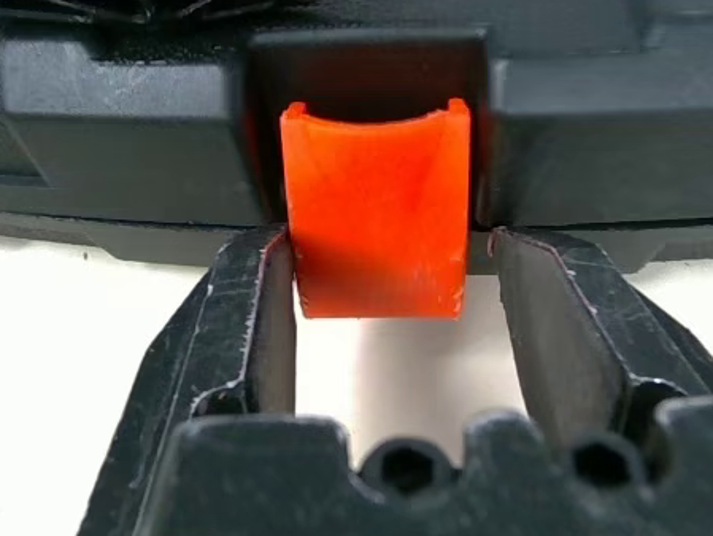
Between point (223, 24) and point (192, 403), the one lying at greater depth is point (223, 24).
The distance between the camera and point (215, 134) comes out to 0.090m.
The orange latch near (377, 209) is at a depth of 0.098m.
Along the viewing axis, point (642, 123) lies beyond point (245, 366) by 0.021m.
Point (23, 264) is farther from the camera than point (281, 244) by 0.050m.
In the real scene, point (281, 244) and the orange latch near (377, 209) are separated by 0.016m, point to point.
